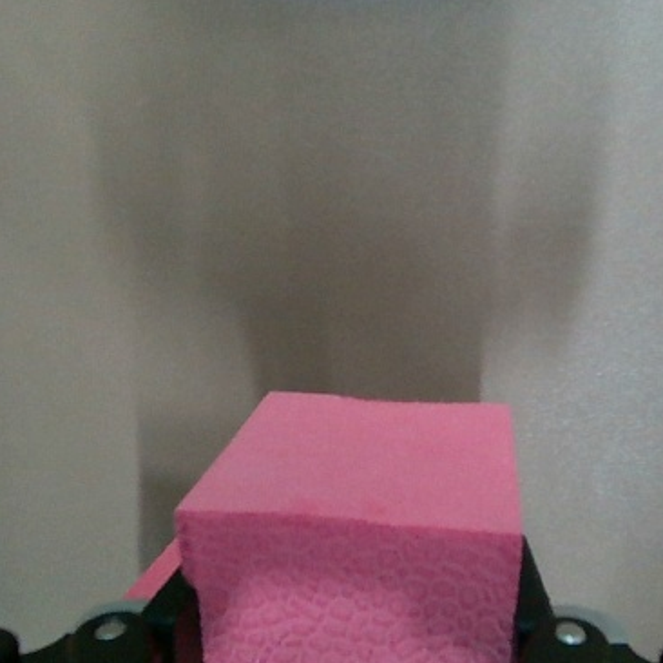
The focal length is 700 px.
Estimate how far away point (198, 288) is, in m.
0.22
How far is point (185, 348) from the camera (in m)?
0.23
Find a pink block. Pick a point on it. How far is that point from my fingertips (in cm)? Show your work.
Where the fingertips would meet: at (365, 588), depth ≈ 16.4 cm
Pink block: at (350, 533), depth ≈ 11.9 cm
Forward = object depth - fingertip depth = 11.9 - 16.4 = -4.5 cm
Right of the fingertips ≈ 0.0 cm
Down from the fingertips ≈ -2.7 cm
Distance = √(forward² + right² + down²) = √((-4.5)² + 0.0² + (-2.7)²) = 5.2 cm
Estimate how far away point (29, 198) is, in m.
0.22
